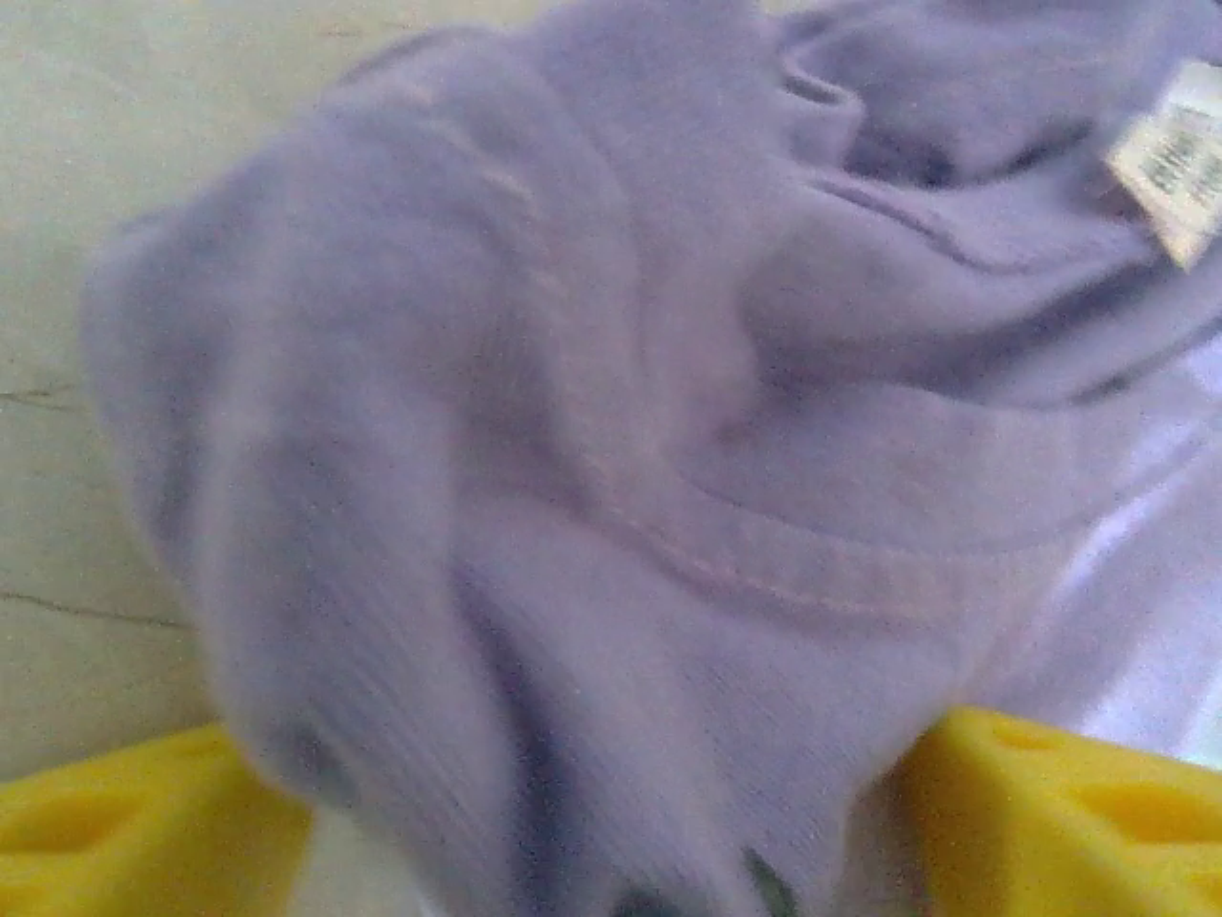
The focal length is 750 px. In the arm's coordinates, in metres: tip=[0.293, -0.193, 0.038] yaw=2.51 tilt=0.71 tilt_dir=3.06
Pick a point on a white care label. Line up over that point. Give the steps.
White care label: at (1169, 153)
Going straight down, the gripper lands at: (606, 745)
Error right in the picture ≈ 0.064 m
Error up in the picture ≈ 0.073 m
Picture right, in the arm's axes = (cos(yaw), sin(yaw)) = (cos(2.51), sin(2.51)) = (-0.807, 0.590)
Picture up, in the arm's axes = (-sin(yaw), cos(yaw)) = (-0.590, -0.807)
Move = error right × picture right + error up × picture up = 0.064 × (-0.807, 0.590) + 0.073 × (-0.590, -0.807) = (-0.095, -0.021) m
New position = tip + move = (0.293, -0.193) + (-0.095, -0.021) = (0.198, -0.214) m
Length of the move = √((-0.095)² + (-0.021)²) = 0.097 m
Already lined up (within 0.02 m)? 0.097 ≥ 0.02, so no
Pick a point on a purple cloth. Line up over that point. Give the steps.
Purple cloth: at (669, 400)
Going straight down, the gripper lands at: (606, 745)
Error right in the picture ≈ -0.003 m
Error up in the picture ≈ 0.043 m
Picture right, in the arm's axes = (cos(yaw), sin(yaw)) = (cos(2.51), sin(2.51)) = (-0.807, 0.590)
Picture up, in the arm's axes = (-sin(yaw), cos(yaw)) = (-0.590, -0.807)
Move = error right × picture right + error up × picture up = -0.003 × (-0.807, 0.590) + 0.043 × (-0.590, -0.807) = (-0.023, -0.036) m
New position = tip + move = (0.293, -0.193) + (-0.023, -0.036) = (0.270, -0.229) m
Length of the move = √((-0.023)² + (-0.036)²) = 0.043 m
Already lined up (within 0.02 m)? 0.043 ≥ 0.02, so no
